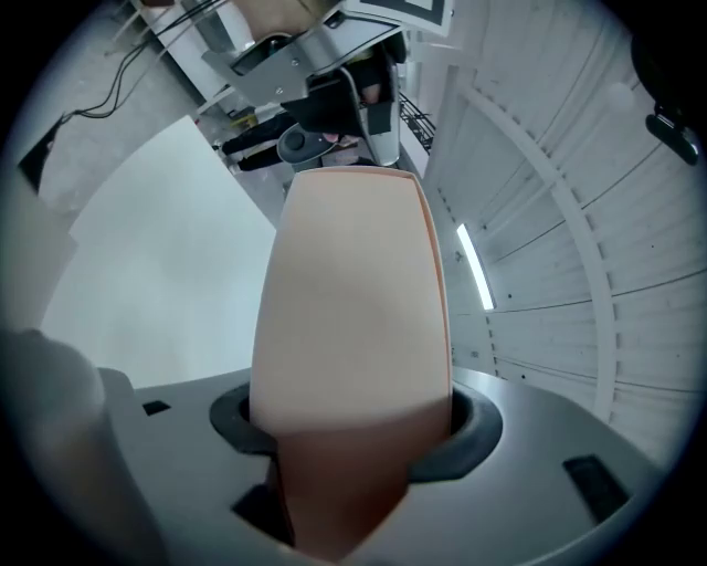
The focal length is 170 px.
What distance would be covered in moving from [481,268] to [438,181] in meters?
2.07

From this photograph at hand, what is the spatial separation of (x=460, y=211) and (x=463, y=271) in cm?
114.3

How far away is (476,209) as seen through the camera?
2.10m

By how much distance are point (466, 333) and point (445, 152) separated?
356.8 cm

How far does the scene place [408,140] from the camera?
10.695ft

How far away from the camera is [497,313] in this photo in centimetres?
208.1

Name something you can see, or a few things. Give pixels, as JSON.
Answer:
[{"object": "box", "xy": [355, 289]}]

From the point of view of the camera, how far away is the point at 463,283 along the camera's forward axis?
300.5 centimetres

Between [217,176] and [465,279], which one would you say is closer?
[217,176]

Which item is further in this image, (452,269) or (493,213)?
(452,269)

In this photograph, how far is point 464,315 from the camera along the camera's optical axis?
10.323 feet

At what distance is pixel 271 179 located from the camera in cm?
207.5

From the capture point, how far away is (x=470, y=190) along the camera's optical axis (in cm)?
210.7

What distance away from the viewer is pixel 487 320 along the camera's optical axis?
7.702 ft

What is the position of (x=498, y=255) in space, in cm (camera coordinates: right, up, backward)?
(203.7, 33.6, -188.7)

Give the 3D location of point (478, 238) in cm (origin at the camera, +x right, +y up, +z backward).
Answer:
(199.3, 66.2, -224.1)

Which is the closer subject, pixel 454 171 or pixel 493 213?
pixel 493 213

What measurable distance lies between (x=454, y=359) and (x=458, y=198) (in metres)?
3.96
